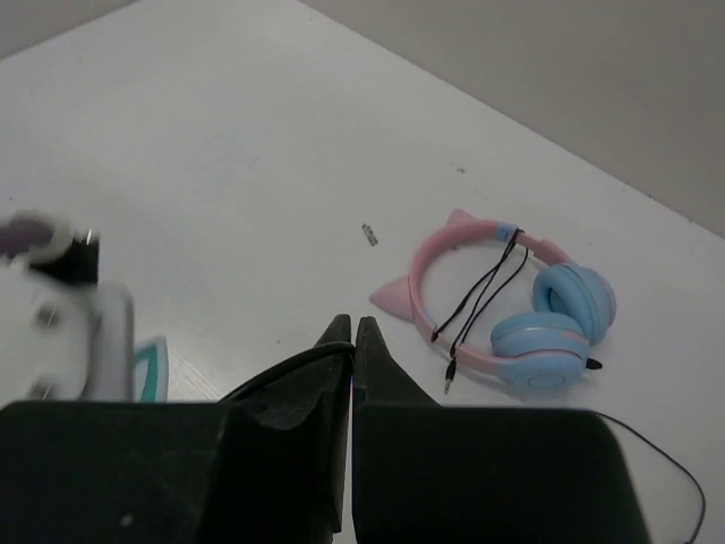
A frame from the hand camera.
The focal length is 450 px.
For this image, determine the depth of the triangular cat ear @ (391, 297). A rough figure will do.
It's roughly 46 centimeters from the lens.

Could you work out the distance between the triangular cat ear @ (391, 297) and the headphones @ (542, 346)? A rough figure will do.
About 15 centimeters, straight-line.

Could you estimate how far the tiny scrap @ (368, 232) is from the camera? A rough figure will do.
Estimated at 52 centimeters.

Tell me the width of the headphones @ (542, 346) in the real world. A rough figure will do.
20 centimeters or so.

